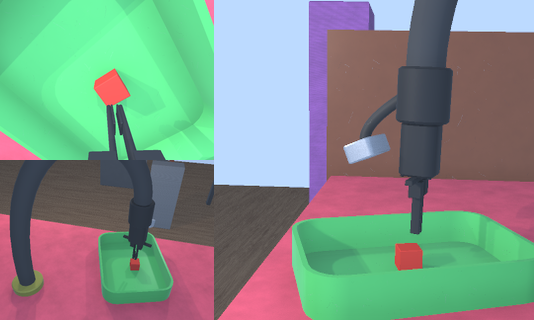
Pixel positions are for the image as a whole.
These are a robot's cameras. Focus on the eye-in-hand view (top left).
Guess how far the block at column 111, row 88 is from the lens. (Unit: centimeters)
Depth: 11.8 cm.
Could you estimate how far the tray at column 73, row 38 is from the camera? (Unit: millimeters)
Around 130 mm.
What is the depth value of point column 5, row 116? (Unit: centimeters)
Somewhere near 11.7 cm.
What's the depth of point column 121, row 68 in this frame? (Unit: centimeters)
Somewhere near 14.2 cm.
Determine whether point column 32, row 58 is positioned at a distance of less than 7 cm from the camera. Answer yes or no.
No
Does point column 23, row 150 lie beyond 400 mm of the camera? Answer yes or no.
No
